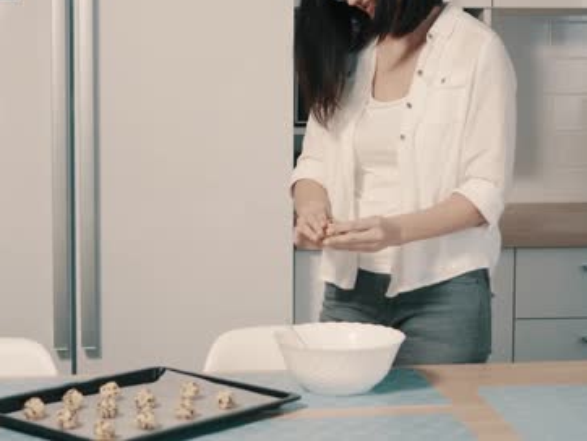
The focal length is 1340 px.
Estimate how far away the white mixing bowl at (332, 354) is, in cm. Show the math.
Edges: (275, 338), (405, 338)
Real span ≈ 19.4 cm
Span in the image = 405 - 275 = 130 px
Depth = focal length × real span / span in the image = 1340 × 19.4 / 130 = 200.0 cm
